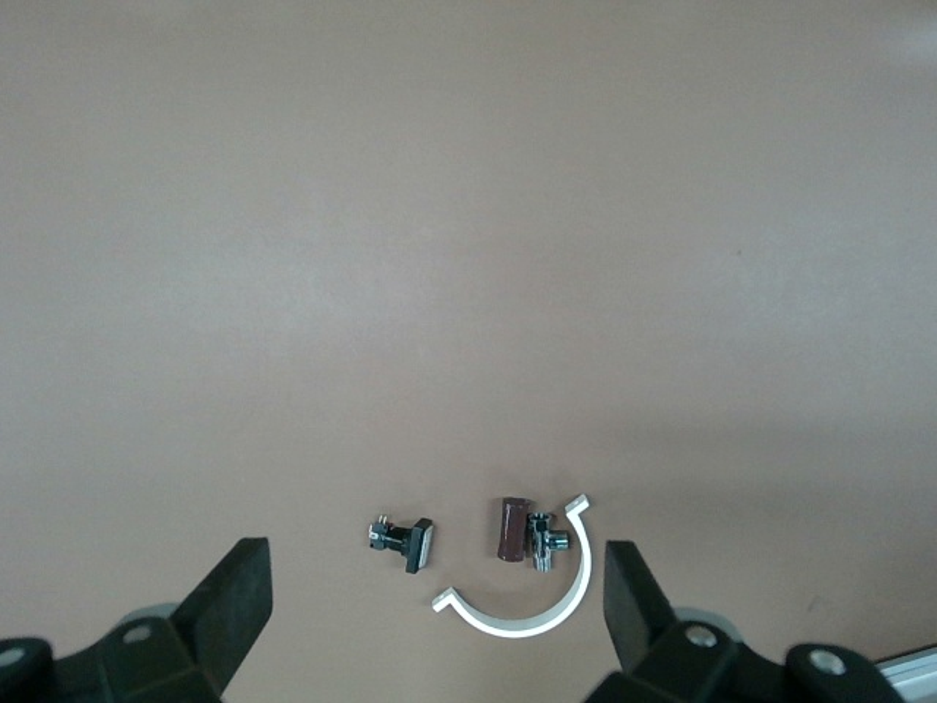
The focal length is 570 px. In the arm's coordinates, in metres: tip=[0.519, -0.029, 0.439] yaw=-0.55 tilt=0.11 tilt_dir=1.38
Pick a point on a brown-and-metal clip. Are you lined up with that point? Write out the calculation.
Brown-and-metal clip: at (510, 529)
Where the gripper would land: (481, 421)
Offset right in the image ≈ 0.029 m
Offset up in the image ≈ -0.110 m
Image right, in the arm's axes = (cos(yaw), sin(yaw)) = (cos(-0.55), sin(-0.55)) = (0.853, -0.523)
Image up, in the arm's axes = (-sin(yaw), cos(yaw)) = (0.523, 0.853)
Move = offset right × image right + offset up × image up = 0.029 × (0.853, -0.523) + (-0.110) × (0.523, 0.853) = (-0.033, -0.109) m
New position = tip + move = (0.519, -0.029) + (-0.033, -0.109) = (0.486, -0.138) m
Length of the move = √((-0.033)² + (-0.109)²) = 0.114 m
Lined up (within 0.02 m)? 0.114 ≥ 0.02, so no
